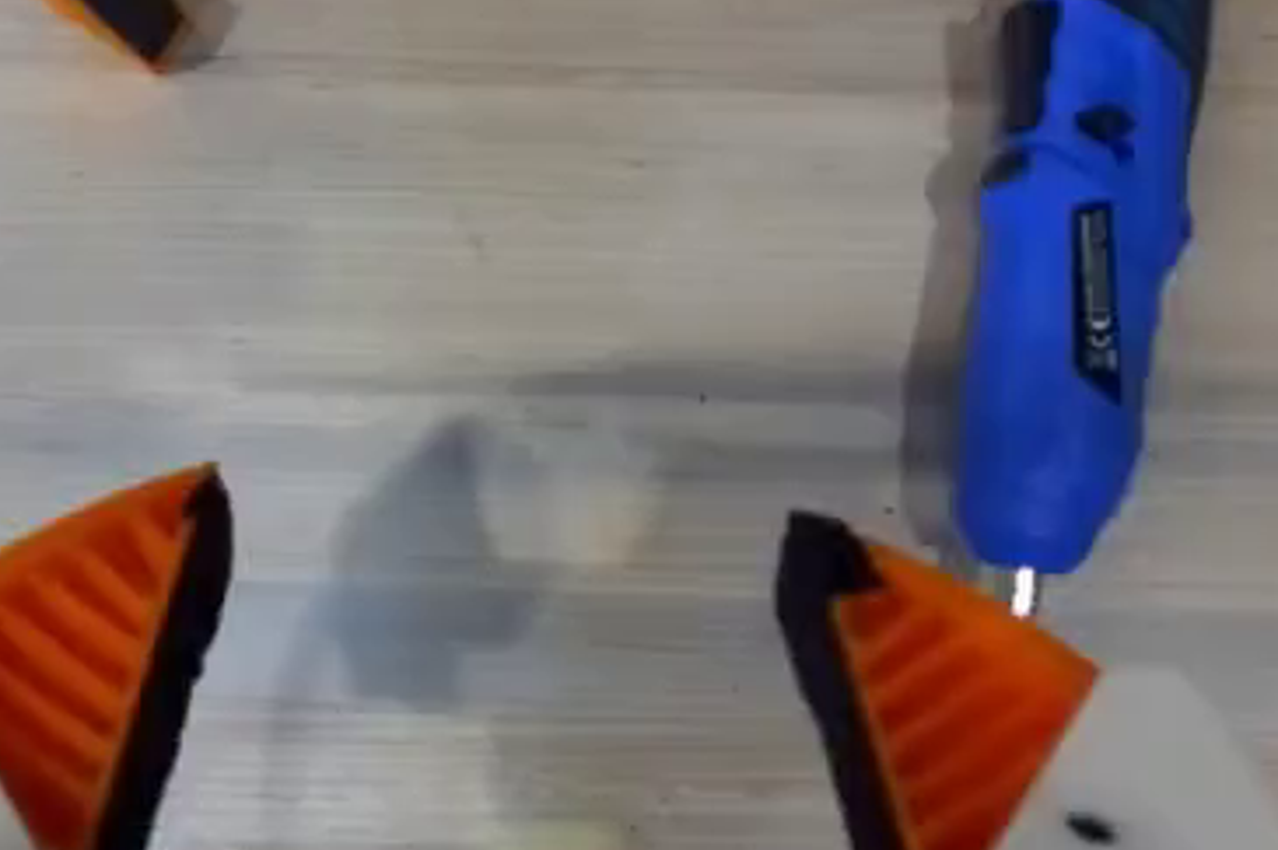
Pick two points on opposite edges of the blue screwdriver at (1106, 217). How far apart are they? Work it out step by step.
Real span ≈ 5.2 cm
Edges: (978, 203), (1187, 226)
Apparent span = √((1187 − 978)² + (226 − 203)²) = 210 px
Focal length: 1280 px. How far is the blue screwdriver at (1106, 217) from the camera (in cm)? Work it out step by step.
Distance = focal length × real span / apparent span = 1280 × 5.2 / 210 = 31.7 cm
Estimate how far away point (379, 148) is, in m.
0.37
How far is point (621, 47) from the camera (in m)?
0.36
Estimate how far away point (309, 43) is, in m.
0.37
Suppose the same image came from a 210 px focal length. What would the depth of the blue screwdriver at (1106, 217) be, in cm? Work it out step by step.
Distance = focal length × real span / apparent span = 210 × 5.2 / 210 = 5.2 cm
